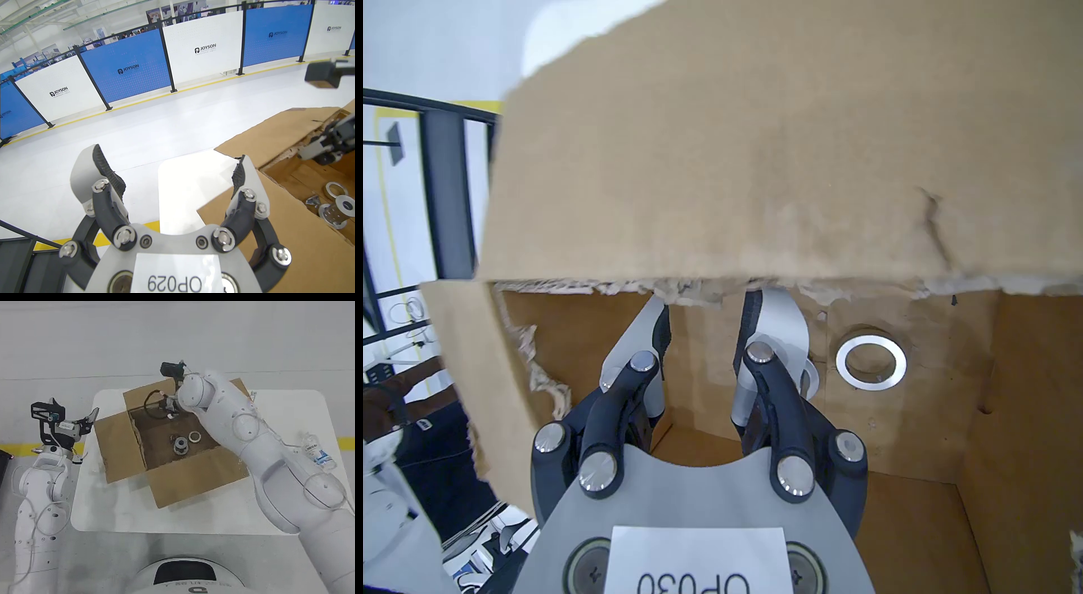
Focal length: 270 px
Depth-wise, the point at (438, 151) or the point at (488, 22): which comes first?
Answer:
The point at (438, 151)
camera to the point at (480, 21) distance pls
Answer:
112.4 centimeters
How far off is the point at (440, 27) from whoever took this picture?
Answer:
123.3 centimeters
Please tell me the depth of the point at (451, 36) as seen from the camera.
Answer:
121.8 centimeters
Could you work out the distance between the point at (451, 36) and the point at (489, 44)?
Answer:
37.6 centimeters
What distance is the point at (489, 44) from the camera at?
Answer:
113.3 centimeters
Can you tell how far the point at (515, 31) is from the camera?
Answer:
106.1 centimeters
